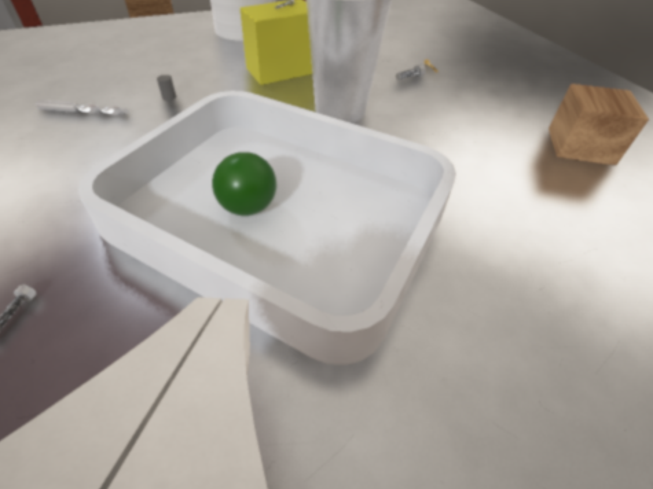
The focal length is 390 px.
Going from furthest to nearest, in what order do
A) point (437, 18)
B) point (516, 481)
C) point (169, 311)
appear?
point (437, 18), point (169, 311), point (516, 481)

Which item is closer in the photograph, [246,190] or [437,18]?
[246,190]

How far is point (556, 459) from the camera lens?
0.180m

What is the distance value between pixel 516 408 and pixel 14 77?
1.763ft

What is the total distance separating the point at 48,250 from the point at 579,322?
319 millimetres

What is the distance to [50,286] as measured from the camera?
223mm

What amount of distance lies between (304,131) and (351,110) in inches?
2.37

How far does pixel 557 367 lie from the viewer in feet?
0.680

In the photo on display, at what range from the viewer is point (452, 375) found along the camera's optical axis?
0.661 ft

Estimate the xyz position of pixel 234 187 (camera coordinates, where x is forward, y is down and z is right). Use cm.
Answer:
(23.2, -3.6, -5.7)

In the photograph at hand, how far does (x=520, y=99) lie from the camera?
0.391m

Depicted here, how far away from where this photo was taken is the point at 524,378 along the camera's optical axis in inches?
7.97

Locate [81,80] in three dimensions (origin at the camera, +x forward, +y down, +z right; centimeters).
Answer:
(39.1, -17.8, -26.5)

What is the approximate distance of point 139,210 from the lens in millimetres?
262

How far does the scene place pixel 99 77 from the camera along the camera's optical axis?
1.299ft

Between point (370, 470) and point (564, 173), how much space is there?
266mm
